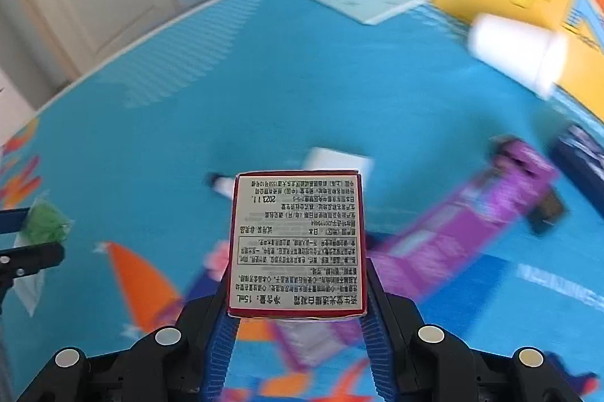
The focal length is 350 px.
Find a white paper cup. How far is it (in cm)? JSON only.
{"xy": [530, 54], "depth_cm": 24.9}
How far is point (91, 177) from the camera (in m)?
0.317
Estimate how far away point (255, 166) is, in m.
0.287
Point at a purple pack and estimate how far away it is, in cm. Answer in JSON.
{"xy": [417, 260], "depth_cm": 20.3}
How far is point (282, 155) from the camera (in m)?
0.289
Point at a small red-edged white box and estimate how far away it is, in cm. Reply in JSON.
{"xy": [295, 244], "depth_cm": 9.8}
